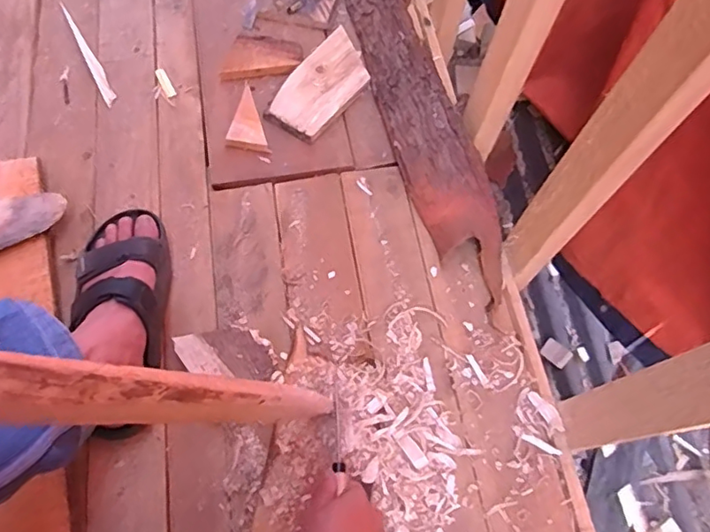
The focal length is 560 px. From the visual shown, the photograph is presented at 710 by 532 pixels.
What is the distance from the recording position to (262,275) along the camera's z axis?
26.93 inches

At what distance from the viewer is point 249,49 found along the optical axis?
0.79 meters

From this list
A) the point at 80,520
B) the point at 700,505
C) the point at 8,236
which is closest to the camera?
the point at 80,520

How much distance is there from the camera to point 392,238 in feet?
2.33

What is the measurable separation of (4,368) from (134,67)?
26.72 inches

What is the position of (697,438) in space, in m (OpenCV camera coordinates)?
(0.691, 0.350, 1.206)

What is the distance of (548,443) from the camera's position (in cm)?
62.4

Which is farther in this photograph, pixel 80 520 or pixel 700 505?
pixel 700 505

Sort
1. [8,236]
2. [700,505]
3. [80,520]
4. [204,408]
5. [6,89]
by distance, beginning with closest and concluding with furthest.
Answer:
[204,408] < [80,520] < [8,236] < [6,89] < [700,505]

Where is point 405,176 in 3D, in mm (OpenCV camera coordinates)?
(63, -117, 727)

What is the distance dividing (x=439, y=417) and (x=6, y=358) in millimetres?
481

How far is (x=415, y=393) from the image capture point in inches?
24.87

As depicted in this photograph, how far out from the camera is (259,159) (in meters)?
0.73

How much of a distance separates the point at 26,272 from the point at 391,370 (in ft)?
1.48

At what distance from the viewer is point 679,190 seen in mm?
961

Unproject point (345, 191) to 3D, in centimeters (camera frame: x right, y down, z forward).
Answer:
(-1.4, -9.8, 73.2)

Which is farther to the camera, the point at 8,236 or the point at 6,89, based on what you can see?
the point at 6,89

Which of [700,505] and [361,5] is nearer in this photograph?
[361,5]

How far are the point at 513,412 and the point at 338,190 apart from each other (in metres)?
0.34

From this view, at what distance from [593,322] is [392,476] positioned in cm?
75.7

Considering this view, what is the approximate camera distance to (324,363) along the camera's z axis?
0.65m

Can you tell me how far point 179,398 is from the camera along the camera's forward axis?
0.34m

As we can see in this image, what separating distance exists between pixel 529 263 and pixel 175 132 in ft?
1.62
